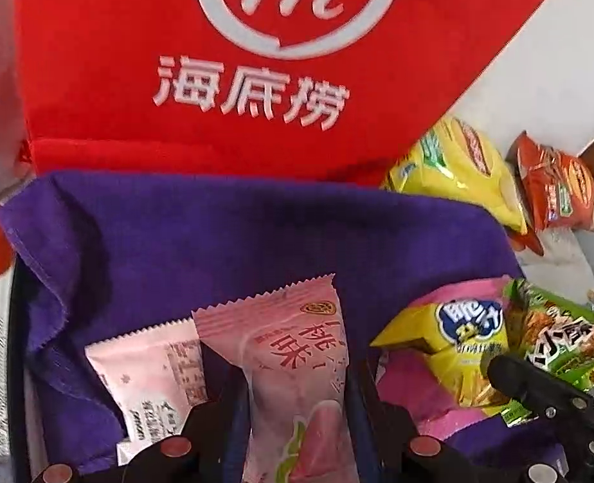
pixel (94, 190) to pixel (485, 8) dist (centimetres)	21.2
farther one between pixel (485, 8) and pixel (270, 194)	pixel (270, 194)
pixel (506, 209) depth from viewpoint (centimetres)	33.7
pixel (576, 116) vs pixel (455, 80) farther	pixel (576, 116)
range pixel (576, 116) to pixel (455, 80) (centimetres)	38.1
distance from pixel (120, 300) to pixel (270, 194) (centimetres)	10.2
sensor-to-pixel (120, 300) distance (centimetres)	18.4
